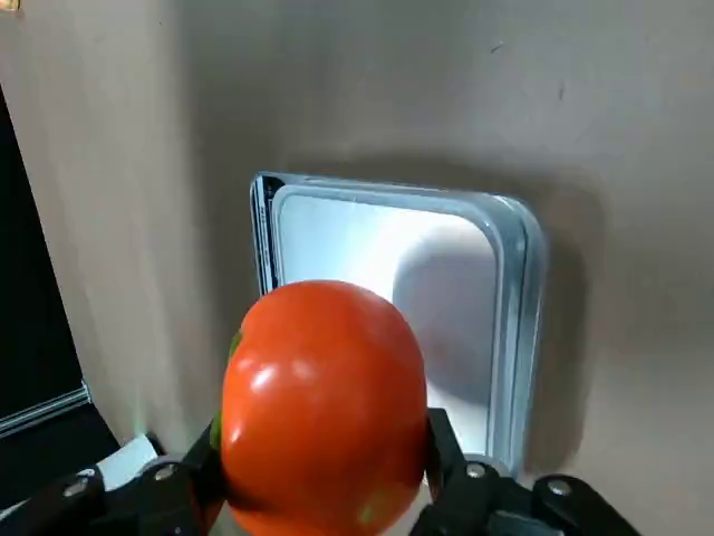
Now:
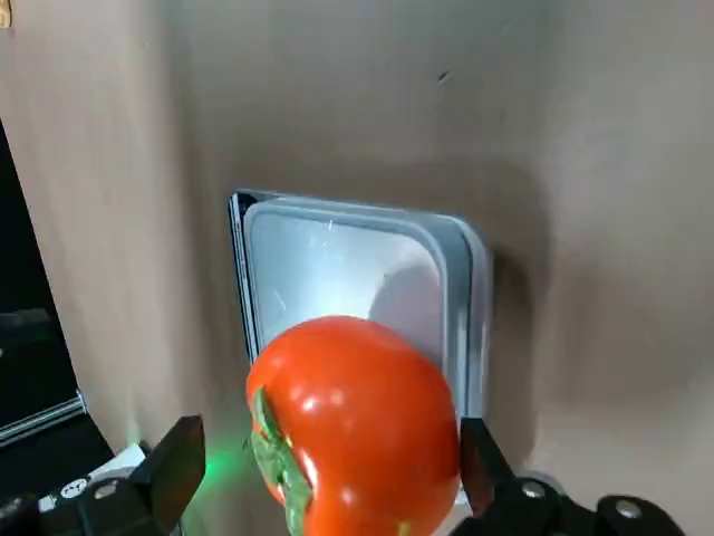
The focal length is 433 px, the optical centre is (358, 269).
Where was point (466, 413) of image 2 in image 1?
[514, 404]
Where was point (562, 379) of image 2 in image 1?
[617, 369]
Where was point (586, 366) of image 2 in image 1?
[645, 356]
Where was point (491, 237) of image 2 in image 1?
[548, 221]
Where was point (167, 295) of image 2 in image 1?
[180, 284]
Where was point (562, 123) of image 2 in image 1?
[632, 95]
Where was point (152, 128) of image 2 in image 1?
[168, 112]
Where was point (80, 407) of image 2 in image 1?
[85, 397]
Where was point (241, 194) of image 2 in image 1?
[267, 177]
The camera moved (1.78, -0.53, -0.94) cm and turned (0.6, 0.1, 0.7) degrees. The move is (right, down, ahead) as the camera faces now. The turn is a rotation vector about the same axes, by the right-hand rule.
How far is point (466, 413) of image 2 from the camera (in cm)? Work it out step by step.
Same point in image 1: (514, 404)
Lens distortion: small
With the camera's turn undone = (514, 404) rotated by (-0.6, -0.1, -0.7) degrees = (515, 407)
Shift in x = 515 − 466 = 49 px
Pixels from centre = 515 − 358 = 157 px
Depth = (focal length × move right − pixels from centre × move ahead) / shift = (433 × 1.78 − 157 × (-0.94)) / 49 = (770.74 − (-147.58)) / 49 = 918.32 / 49 = 18.7 cm
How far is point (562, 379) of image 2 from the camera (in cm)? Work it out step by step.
Same point in image 1: (617, 369)
Lens distortion: small
With the camera's turn undone = (617, 369) rotated by (-0.6, -0.1, -0.7) degrees = (618, 371)
Shift in x = 618 − 562 = 56 px
Pixels from centre = 618 − 358 = 260 px
Depth = (focal length × move right − pixels from centre × move ahead) / shift = (433 × 1.78 − 260 × (-0.94)) / 56 = (770.74 − (-244.4)) / 56 = 1015.14 / 56 = 18.1 cm
